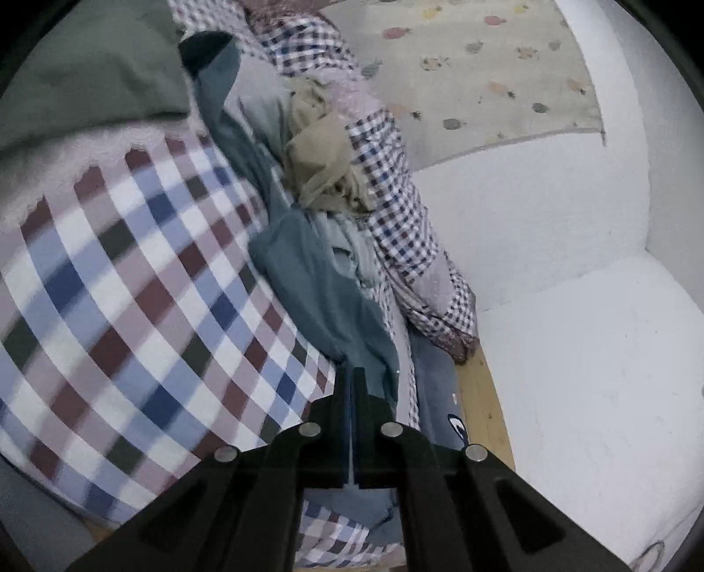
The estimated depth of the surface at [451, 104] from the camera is 97 centimetres.
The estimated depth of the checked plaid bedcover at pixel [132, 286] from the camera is 15 centimetres.
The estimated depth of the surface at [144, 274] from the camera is 16 centimetres.
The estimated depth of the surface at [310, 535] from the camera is 23 centimetres.
